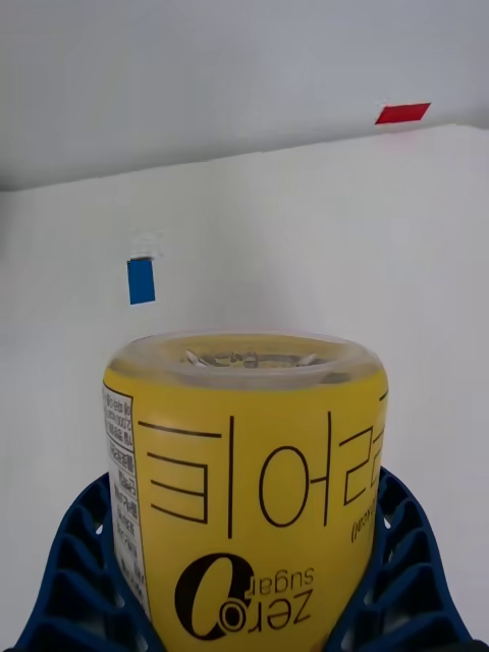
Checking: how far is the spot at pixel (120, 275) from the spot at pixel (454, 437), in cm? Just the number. 26.3
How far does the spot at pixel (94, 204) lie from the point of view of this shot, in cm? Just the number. 32.0
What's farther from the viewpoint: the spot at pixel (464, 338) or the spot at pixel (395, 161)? spot at pixel (395, 161)
